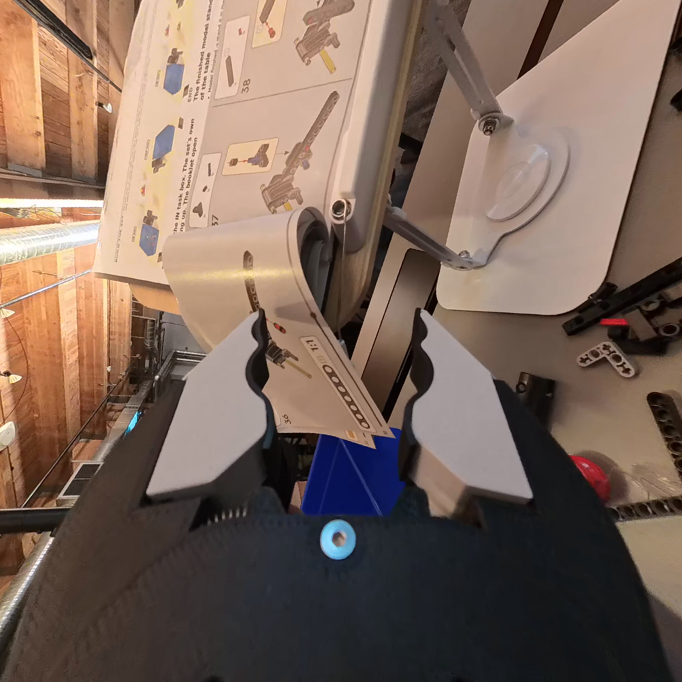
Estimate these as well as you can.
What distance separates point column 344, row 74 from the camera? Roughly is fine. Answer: ~164 millimetres
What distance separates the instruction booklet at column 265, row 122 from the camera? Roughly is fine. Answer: ~186 millimetres
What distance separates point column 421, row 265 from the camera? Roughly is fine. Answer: ~384 millimetres
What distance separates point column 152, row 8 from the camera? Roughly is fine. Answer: ~266 millimetres
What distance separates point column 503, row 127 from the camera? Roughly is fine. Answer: ~278 millimetres
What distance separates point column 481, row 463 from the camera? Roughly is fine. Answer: ~65 millimetres
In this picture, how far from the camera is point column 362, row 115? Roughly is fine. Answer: ~146 millimetres
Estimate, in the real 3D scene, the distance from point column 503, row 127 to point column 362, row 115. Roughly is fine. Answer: ~218 millimetres
